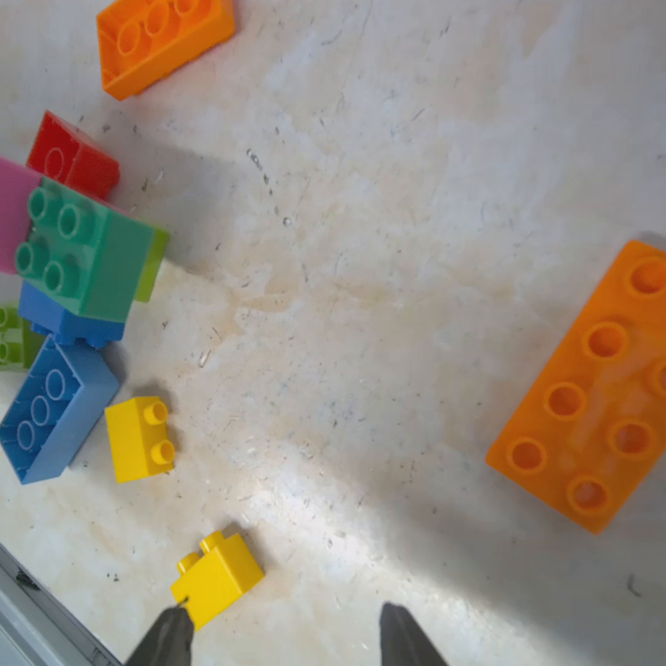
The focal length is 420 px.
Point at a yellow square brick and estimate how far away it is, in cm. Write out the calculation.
Pixel: (136, 419)
Opposite edges: (110, 443), (167, 433)
Size in pixels = √((167 - 110)² + (443 - 433)²) = 58 px
Actual size ≈ 2.4 cm
Depth = focal length · actual size / size in pixels = 420 · 2.4 / 58 = 17.4 cm
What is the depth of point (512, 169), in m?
0.119
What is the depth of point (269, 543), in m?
0.159
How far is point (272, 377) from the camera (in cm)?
15.7
